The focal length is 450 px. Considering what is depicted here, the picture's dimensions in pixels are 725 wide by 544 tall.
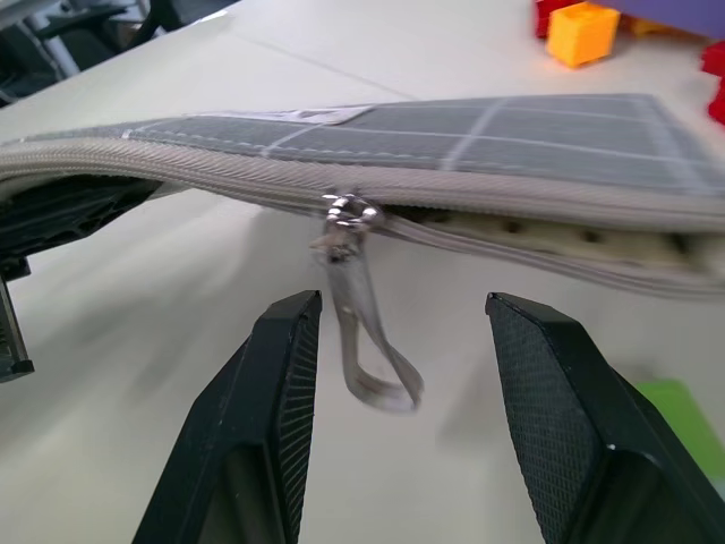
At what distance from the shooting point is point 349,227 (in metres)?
0.093

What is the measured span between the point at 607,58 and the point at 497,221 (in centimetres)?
31.5

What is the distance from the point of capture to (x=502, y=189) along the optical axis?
0.273ft

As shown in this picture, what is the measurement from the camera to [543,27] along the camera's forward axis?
34.7 cm

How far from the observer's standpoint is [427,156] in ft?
0.318

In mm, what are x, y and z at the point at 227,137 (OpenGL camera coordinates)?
(-33, 34, -114)

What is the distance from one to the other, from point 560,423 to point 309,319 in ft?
0.154

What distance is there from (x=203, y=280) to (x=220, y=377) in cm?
18.9

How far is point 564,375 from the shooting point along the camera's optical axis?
0.065 m

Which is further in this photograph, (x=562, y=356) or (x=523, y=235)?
(x=523, y=235)

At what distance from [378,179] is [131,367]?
7.15 inches

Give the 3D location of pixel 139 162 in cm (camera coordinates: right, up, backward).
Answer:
(-5.4, 2.7, -10.9)

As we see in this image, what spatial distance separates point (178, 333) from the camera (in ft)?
0.737

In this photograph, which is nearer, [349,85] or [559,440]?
[559,440]

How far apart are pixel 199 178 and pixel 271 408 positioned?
0.065 m

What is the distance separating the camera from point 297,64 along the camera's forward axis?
0.417 meters

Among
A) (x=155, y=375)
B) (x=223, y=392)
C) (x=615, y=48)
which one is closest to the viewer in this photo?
(x=223, y=392)

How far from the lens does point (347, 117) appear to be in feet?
0.454

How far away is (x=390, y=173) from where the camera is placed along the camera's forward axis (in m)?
0.091

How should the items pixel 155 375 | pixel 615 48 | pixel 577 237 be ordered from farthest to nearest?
pixel 615 48, pixel 155 375, pixel 577 237

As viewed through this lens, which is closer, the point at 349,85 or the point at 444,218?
the point at 444,218

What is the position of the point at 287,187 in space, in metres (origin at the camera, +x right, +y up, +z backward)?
(-0.015, 0.018, -0.098)

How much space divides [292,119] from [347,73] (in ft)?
0.935
